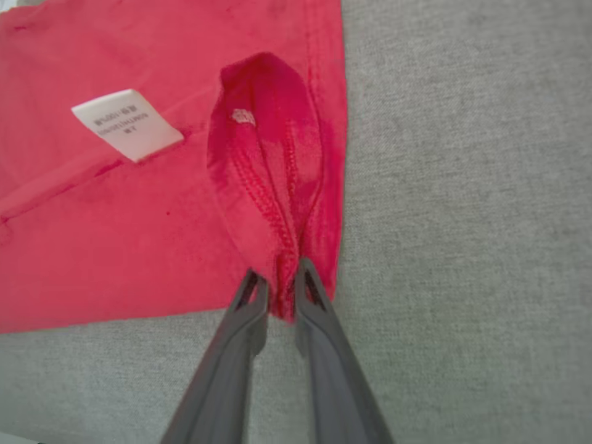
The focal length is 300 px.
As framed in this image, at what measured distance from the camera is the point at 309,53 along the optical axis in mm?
143

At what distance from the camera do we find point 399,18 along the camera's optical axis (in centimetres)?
14.1

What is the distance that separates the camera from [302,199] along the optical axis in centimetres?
11.8

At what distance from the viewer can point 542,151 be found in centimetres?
10.7

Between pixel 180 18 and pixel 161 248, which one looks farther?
pixel 180 18

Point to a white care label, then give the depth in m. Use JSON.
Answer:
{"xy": [127, 124], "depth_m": 0.124}

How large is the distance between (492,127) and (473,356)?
8.2cm

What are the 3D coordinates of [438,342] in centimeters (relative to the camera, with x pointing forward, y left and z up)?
(10.5, -4.9, -4.2)

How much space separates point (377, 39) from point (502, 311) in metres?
0.121

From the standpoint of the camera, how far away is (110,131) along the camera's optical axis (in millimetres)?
122

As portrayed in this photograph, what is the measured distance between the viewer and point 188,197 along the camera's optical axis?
0.143m

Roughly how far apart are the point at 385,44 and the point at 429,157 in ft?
0.188

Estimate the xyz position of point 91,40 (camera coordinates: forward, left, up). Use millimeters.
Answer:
(188, 126, 112)

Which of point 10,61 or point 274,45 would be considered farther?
point 10,61

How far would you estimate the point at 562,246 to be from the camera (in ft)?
0.324

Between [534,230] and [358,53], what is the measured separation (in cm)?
10.1

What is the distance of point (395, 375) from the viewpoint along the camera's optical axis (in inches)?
4.29
